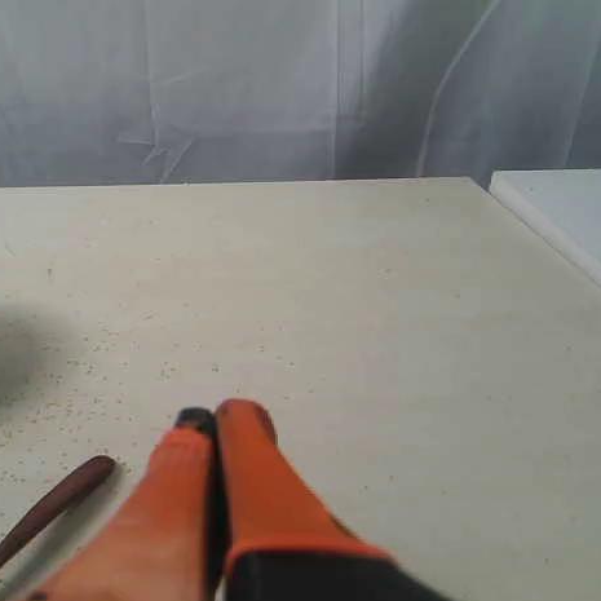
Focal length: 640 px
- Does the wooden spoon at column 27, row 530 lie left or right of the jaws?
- Left
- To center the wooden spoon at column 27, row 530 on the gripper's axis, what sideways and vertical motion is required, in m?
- Left 0.086 m, down 0.140 m
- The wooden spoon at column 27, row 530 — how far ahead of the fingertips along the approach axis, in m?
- Roughly 0.142 m
